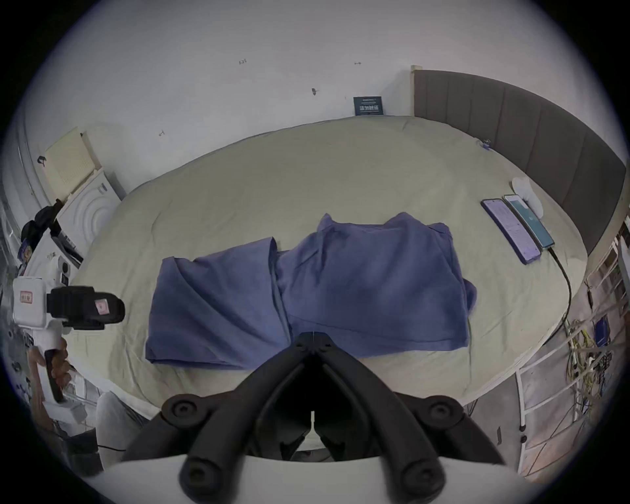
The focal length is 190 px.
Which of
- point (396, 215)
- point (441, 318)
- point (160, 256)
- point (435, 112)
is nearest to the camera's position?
point (441, 318)

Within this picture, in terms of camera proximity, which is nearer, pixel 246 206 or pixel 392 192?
pixel 392 192

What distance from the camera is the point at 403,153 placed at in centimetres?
42.0

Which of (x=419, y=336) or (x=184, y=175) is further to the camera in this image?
(x=184, y=175)

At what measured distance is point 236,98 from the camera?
73.2cm

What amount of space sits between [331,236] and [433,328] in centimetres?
15.5

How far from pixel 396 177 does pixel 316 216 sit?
0.660ft

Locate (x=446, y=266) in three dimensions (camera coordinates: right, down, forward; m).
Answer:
(0.141, 0.015, 0.168)

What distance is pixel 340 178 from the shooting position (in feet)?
1.23

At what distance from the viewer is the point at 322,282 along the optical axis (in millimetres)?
188

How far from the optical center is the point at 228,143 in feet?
2.96

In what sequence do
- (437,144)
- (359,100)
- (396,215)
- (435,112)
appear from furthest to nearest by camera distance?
(359,100) > (435,112) > (437,144) > (396,215)

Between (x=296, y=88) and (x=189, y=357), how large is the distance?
1.16 meters

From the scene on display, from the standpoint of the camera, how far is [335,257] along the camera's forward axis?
0.20 meters

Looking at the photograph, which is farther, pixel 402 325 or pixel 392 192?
pixel 392 192

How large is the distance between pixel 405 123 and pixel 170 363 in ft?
3.40

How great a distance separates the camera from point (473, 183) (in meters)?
0.31

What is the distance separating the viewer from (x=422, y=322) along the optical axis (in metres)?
0.15

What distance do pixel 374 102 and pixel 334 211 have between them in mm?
999

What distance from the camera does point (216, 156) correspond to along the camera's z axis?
0.74 metres

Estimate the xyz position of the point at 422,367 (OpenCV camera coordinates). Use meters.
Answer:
(0.109, 0.118, 0.146)

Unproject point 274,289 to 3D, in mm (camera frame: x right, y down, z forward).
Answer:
(-43, 40, 192)

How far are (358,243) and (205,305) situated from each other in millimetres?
189
